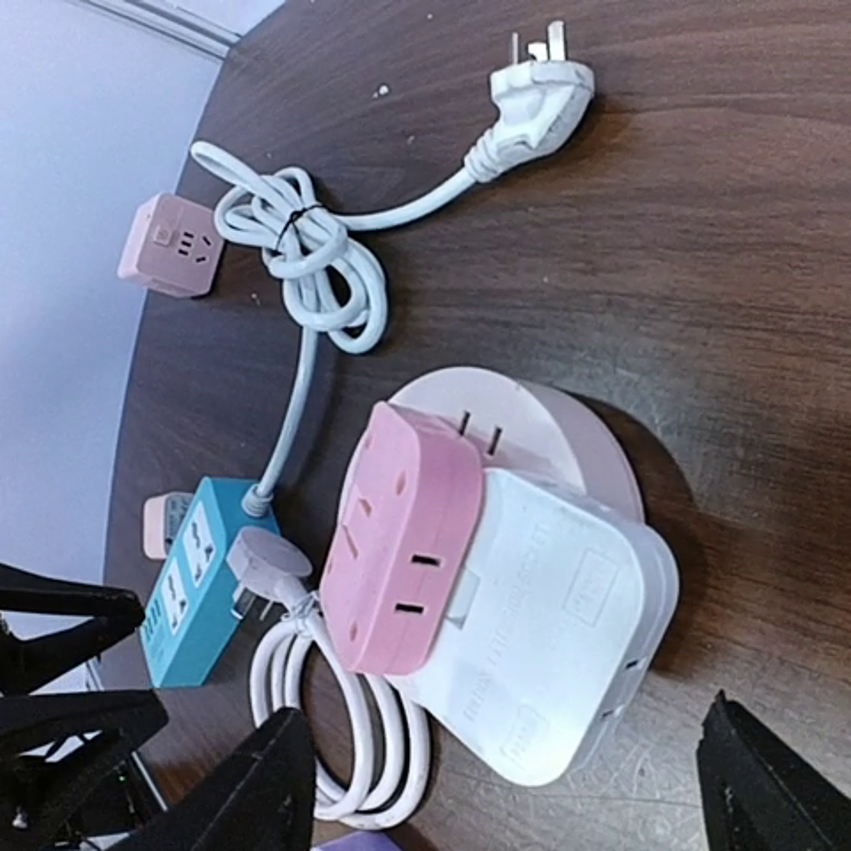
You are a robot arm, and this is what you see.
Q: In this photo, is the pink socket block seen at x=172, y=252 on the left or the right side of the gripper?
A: left
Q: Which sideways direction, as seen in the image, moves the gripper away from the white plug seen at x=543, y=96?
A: left
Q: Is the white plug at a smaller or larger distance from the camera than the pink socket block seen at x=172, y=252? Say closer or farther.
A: closer
